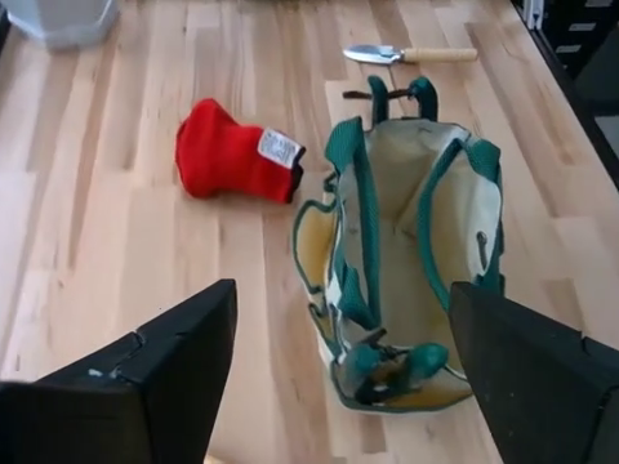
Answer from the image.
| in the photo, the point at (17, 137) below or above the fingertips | above |
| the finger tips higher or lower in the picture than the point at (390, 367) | higher |
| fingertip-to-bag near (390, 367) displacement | 3cm to the right, 9cm down, 9cm forward |
